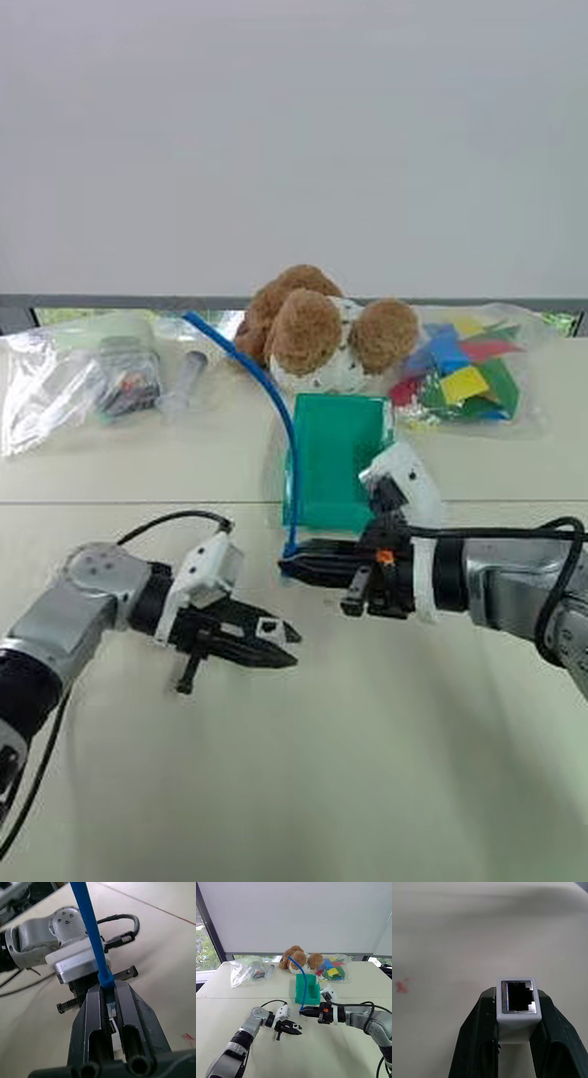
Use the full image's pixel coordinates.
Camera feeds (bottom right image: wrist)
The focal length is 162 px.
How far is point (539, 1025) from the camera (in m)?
0.067
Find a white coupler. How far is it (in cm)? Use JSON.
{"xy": [518, 1020], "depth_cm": 6.6}
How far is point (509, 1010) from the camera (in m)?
0.067
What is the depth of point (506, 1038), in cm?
8.0
